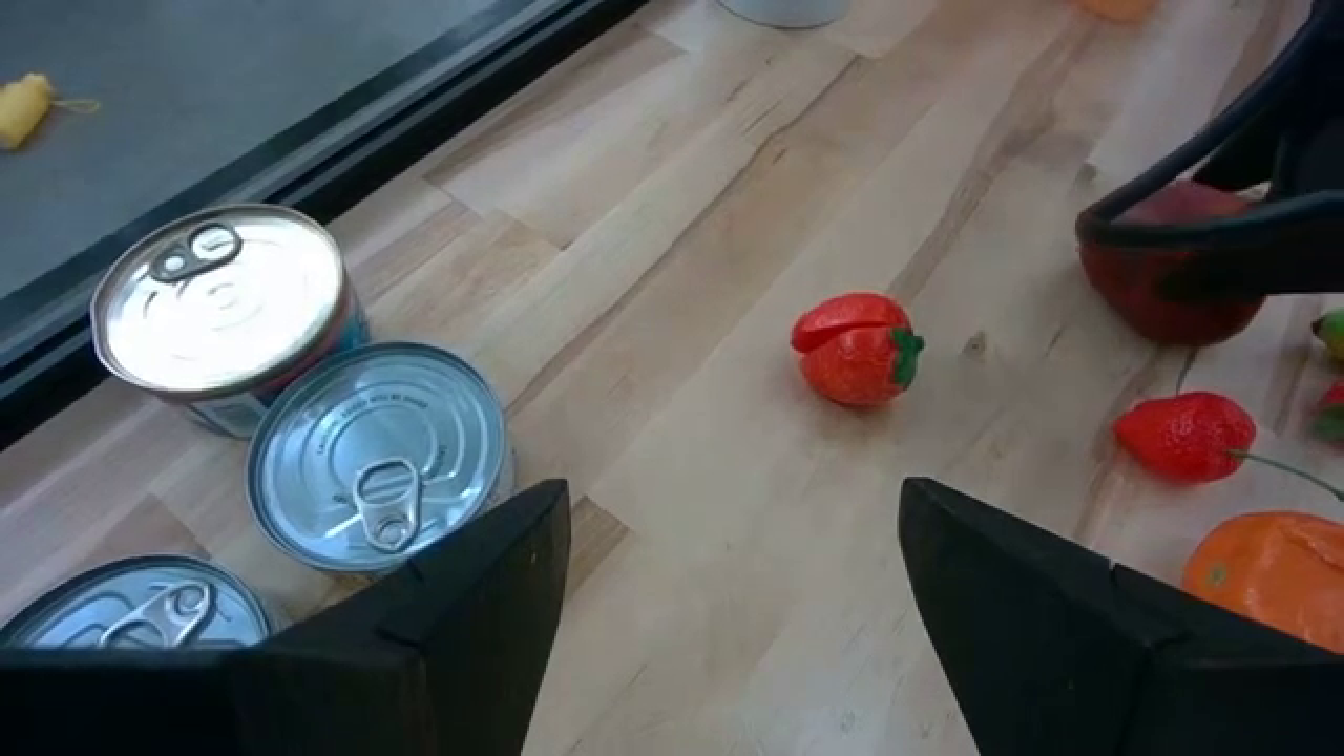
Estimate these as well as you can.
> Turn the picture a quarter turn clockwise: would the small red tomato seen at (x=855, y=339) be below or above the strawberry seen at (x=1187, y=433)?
above
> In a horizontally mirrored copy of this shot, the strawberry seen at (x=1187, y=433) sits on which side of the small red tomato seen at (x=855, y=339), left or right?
left
